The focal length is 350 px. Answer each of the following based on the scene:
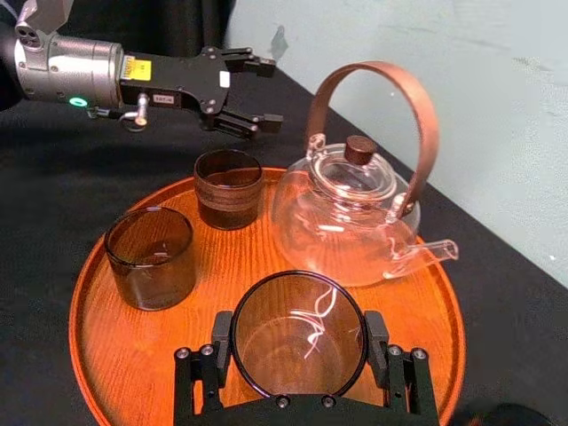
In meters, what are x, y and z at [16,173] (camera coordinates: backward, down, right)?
(-0.404, -0.053, -0.315)

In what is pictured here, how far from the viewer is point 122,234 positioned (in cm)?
28.6

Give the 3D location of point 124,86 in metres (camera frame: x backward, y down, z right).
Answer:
(-0.312, -0.119, -0.145)

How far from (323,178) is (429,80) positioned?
0.265 m

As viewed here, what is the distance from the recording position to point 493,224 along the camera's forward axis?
0.437 m

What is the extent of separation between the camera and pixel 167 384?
0.808 ft

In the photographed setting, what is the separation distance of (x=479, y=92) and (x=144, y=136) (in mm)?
443

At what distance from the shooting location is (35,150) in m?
0.443

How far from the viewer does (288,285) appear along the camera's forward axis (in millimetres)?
194

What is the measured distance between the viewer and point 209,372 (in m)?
0.147

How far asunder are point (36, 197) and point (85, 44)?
0.587 feet

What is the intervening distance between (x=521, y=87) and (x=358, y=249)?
0.259 meters

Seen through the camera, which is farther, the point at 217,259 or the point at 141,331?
the point at 217,259

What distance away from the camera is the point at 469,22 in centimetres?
39.5

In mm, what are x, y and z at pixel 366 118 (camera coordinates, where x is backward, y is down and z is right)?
(-587, -168, 135)

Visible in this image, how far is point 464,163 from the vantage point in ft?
1.474

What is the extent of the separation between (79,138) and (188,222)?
29.8 cm

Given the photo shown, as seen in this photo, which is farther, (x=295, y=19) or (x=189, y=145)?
(x=295, y=19)

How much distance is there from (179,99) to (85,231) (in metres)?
0.163

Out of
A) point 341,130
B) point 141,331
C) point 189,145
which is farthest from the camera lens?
point 341,130

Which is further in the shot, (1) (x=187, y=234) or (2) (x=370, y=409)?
(1) (x=187, y=234)

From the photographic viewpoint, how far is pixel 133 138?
0.493m

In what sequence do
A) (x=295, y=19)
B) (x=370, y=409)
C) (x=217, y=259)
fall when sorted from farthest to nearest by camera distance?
(x=295, y=19)
(x=217, y=259)
(x=370, y=409)
